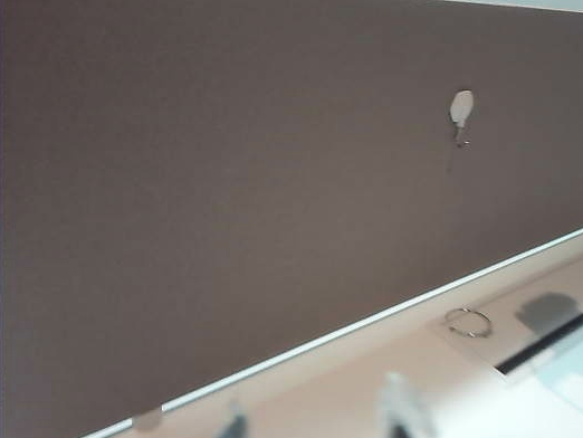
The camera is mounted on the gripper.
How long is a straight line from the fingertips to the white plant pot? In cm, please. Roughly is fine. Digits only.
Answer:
not found
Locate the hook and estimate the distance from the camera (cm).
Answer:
(462, 108), 50 cm
